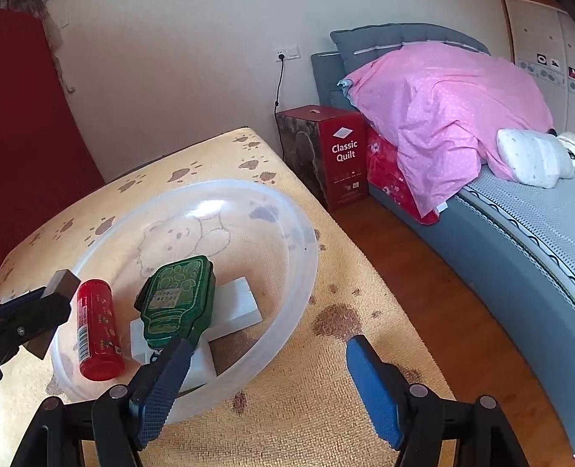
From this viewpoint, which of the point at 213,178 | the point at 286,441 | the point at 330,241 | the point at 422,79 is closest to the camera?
the point at 286,441

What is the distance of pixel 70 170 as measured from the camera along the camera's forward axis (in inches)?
39.44

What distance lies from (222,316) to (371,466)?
12.0 cm

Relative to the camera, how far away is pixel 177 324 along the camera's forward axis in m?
0.120

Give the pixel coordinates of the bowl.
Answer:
[302,246]

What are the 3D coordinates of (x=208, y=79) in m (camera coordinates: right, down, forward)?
(-0.462, -0.971, 1.364)

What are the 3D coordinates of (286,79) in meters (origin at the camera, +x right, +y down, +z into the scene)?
(0.010, -1.018, 1.501)

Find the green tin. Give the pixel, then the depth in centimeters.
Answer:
[178,301], 13.3 centimeters

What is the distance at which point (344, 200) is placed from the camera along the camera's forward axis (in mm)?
1438

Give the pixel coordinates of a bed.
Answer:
(523, 246)

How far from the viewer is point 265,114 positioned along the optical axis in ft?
5.202

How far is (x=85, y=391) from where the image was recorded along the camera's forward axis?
0.124m

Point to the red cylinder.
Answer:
(99, 331)

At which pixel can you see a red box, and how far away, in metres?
(343, 153), 1.295 metres

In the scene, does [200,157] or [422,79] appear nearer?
[200,157]

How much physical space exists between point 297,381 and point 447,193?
3.333 ft

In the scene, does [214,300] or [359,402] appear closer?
[359,402]

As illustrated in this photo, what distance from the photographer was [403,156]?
1.039m

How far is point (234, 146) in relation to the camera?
0.440m

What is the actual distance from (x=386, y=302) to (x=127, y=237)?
256 millimetres

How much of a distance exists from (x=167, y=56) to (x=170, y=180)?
140.0cm

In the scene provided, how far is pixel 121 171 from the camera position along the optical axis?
1.459m
